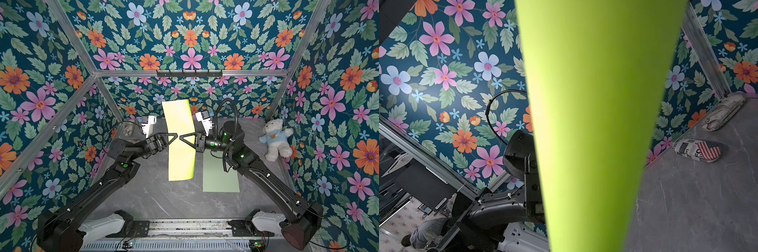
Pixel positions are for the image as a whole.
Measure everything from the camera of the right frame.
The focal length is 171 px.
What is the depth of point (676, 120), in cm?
76.0
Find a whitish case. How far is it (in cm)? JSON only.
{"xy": [722, 113], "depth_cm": 59.2}
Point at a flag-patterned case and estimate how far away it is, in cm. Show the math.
Position in the image: (698, 150)
Edges: (695, 160), (698, 140)
Apparent size = sqrt((698 - 695)**2 + (160 - 140)**2) = 20 px
Actual size ~ 6.7 cm
Depth = focal length * actual size / apparent size = 171 * 6.7 / 20 = 57.3 cm
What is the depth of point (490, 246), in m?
0.39
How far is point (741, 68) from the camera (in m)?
0.60
